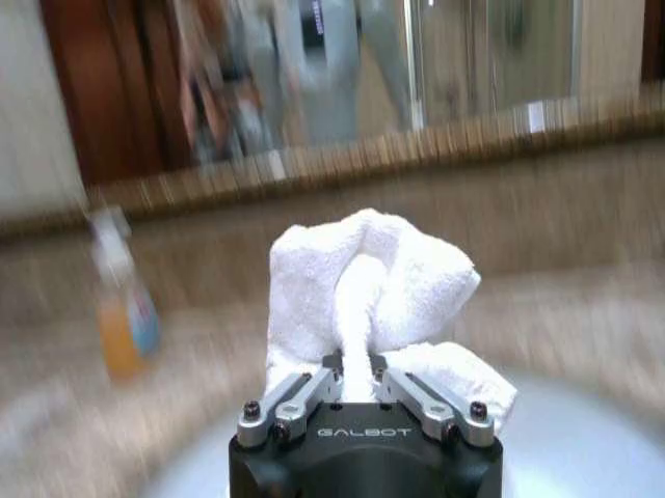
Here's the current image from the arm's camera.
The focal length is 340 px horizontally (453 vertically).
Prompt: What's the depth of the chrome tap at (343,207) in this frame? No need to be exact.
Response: No chrome tap visible

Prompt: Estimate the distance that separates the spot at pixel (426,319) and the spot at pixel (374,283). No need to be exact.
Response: About 3 cm

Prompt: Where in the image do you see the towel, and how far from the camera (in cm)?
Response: (363,285), 19 cm

